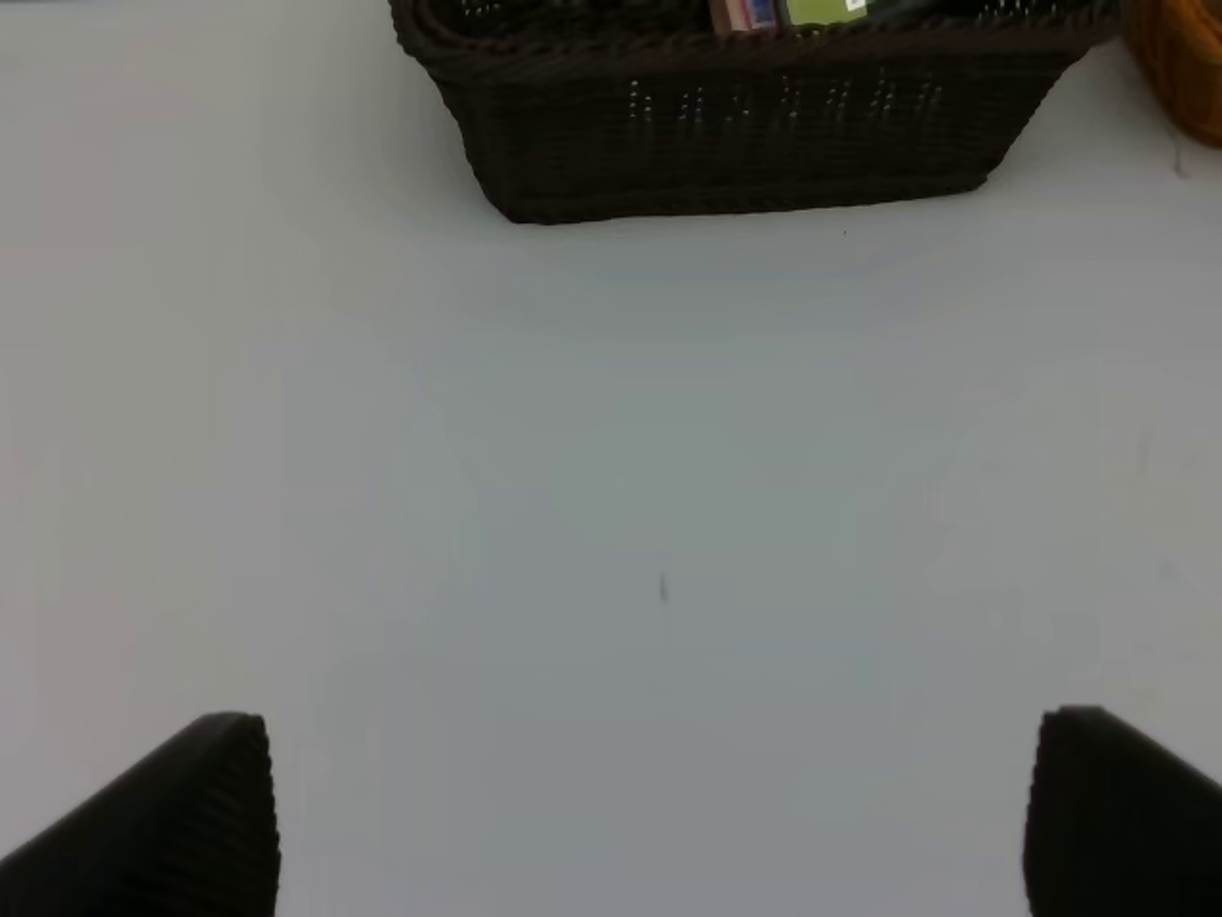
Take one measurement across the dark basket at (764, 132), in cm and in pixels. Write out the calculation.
Physical size ≈ 24.3 cm
Edge pixels: (449, 112), (1033, 112)
Size in the image = 1033 - 449 = 584 px
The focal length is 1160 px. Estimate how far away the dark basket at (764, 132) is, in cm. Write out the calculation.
Depth = focal length · physical size / size in the image = 1160 · 24.3 / 584 = 48.3 cm
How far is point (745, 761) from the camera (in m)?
0.38
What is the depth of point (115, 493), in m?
0.44
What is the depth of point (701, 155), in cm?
49.3
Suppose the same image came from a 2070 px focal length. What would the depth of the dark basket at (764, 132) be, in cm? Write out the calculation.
Depth = focal length · physical size / size in the image = 2070 · 24.3 / 584 = 86.1 cm
